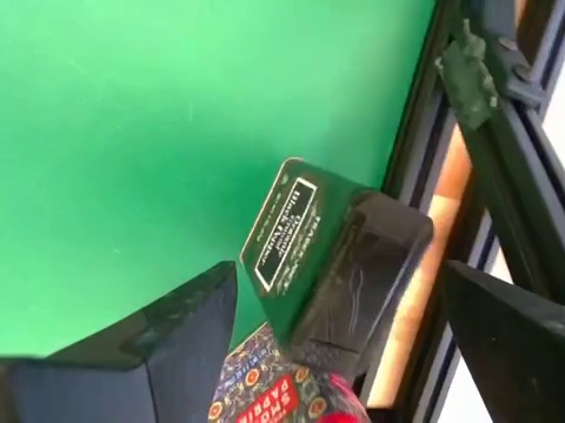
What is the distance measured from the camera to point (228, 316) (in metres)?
0.093

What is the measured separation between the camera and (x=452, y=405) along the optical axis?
0.250 meters

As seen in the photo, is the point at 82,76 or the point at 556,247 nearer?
the point at 556,247

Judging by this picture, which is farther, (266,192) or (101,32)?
(266,192)

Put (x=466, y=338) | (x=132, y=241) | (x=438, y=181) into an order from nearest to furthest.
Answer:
(x=466, y=338) < (x=132, y=241) < (x=438, y=181)

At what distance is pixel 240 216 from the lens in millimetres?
180

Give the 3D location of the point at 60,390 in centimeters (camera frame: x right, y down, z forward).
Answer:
(-2.2, 1.8, 4.0)

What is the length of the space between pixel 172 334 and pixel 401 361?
215 millimetres

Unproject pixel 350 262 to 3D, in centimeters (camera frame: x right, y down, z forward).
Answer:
(1.9, 1.4, 10.4)

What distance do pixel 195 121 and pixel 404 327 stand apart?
0.569 feet

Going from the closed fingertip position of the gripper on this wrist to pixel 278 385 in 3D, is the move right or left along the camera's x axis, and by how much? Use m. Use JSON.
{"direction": "left", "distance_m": 0.020}

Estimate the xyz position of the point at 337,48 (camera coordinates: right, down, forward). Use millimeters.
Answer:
(25, -75, 173)

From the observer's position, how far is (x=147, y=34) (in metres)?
0.153

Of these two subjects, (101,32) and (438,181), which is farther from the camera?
(438,181)

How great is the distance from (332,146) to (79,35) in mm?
112

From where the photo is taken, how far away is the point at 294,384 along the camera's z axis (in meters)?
0.145

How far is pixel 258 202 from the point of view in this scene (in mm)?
180

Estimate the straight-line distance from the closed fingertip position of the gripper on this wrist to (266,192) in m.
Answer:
0.081

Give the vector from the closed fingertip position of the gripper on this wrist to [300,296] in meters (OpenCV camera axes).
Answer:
(-0.014, 0.006, 0.002)

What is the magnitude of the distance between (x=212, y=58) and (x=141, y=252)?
0.089 metres

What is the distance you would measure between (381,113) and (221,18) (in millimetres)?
85

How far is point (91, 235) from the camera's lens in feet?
0.543

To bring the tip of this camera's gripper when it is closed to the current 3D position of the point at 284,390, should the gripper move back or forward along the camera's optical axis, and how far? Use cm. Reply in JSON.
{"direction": "forward", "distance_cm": 3.9}

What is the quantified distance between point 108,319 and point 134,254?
0.106ft

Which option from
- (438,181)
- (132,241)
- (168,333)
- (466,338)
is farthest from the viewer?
(438,181)

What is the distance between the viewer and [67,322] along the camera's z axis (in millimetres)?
171

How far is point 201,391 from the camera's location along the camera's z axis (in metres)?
0.079
